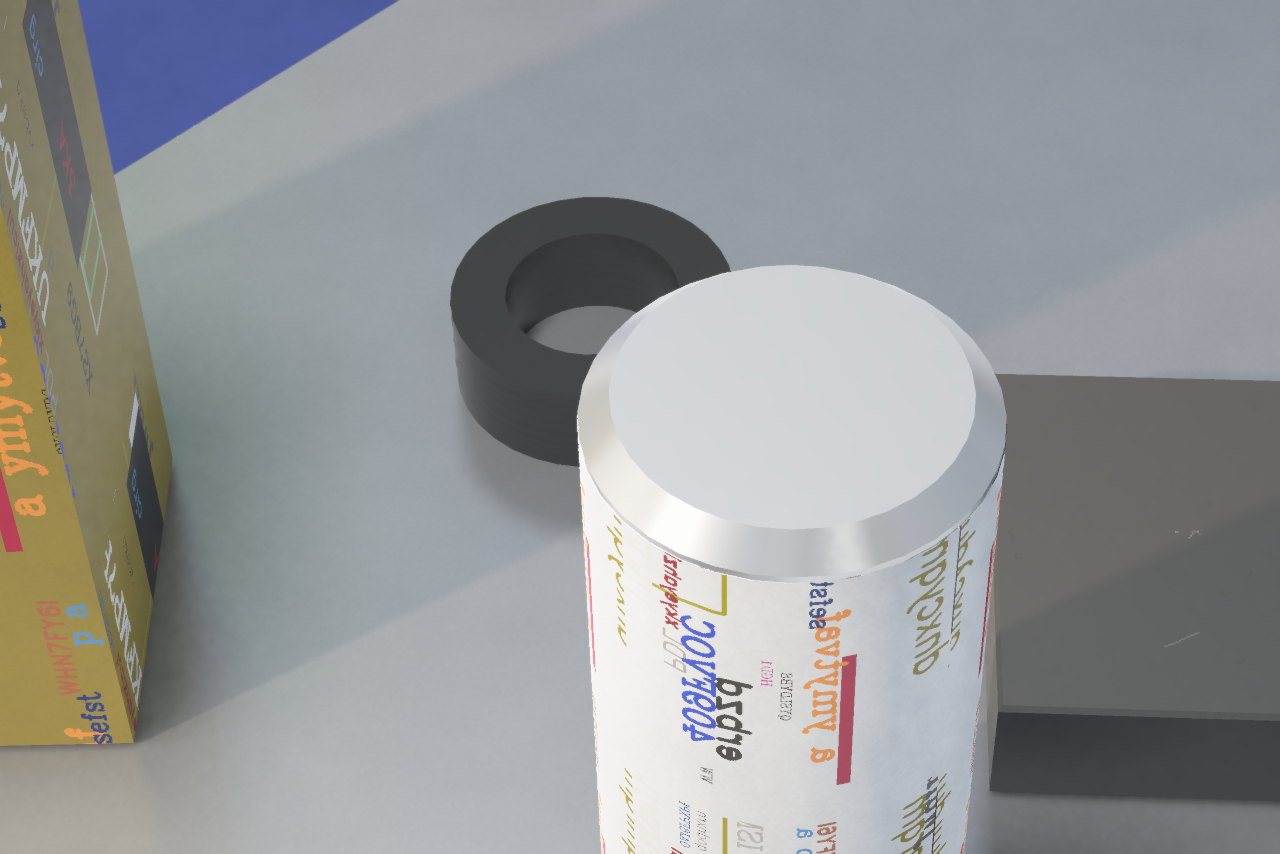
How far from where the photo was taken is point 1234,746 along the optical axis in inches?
18.25

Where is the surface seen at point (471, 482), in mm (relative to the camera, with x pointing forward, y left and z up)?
(527, 31, -10)

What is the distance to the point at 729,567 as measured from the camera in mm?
341

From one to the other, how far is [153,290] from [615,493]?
0.236m

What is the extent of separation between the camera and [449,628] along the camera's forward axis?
503 mm

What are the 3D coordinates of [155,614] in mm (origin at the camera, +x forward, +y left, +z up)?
(507, 85, -33)

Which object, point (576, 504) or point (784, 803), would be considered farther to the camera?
point (576, 504)

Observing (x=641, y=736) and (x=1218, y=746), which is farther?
(x=1218, y=746)

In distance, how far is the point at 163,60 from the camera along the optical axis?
1.774 m

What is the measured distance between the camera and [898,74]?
60.3 centimetres

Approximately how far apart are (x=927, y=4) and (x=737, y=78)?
4.7cm

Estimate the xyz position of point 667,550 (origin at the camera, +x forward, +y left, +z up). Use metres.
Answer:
(0.344, -0.003, -0.015)

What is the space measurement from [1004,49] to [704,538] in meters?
0.290

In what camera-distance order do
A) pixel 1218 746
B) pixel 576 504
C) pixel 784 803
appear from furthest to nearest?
pixel 576 504
pixel 1218 746
pixel 784 803

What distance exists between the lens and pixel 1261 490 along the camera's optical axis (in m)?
0.491

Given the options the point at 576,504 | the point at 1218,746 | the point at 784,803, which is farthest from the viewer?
the point at 576,504

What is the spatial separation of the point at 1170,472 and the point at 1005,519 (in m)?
0.031

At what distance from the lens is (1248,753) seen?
1.525 feet

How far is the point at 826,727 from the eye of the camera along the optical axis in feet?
1.184

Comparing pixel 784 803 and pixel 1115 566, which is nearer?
pixel 784 803

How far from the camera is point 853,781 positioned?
37.1 centimetres

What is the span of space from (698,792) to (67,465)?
121 mm

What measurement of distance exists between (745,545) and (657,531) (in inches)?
0.44
